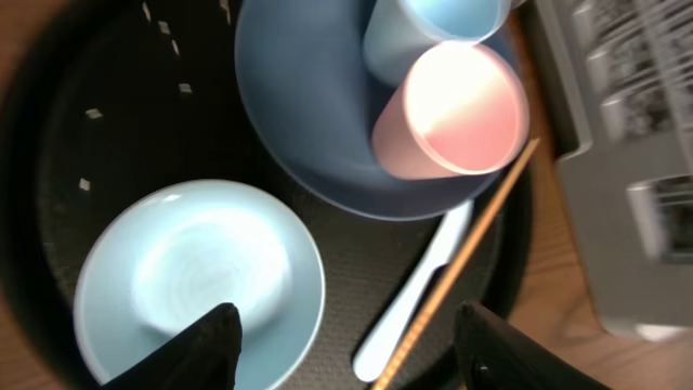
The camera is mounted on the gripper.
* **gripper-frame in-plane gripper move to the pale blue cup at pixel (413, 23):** 1 inch to the right, 3 inches up.
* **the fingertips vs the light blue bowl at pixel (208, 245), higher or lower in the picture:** Lower.
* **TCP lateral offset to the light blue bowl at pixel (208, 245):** 4 inches to the left.
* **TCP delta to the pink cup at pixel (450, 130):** 3 inches to the right, 0 inches up, 6 inches forward.
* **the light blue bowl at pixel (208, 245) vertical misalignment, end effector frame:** Go 2 inches down.
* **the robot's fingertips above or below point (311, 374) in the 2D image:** Above.
